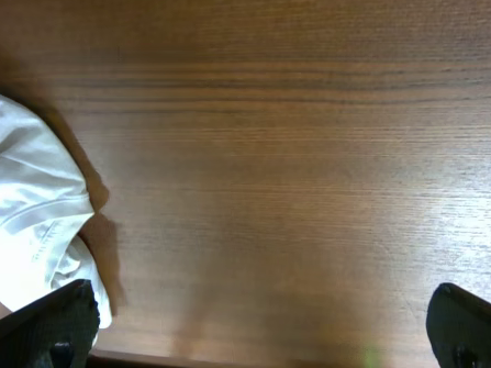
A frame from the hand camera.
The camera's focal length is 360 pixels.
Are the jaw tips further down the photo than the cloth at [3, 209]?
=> Yes
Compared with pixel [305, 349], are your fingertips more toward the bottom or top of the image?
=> Top
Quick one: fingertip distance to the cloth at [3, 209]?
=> About 302 mm
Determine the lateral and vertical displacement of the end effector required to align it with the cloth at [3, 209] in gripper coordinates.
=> 222 mm left; 85 mm down
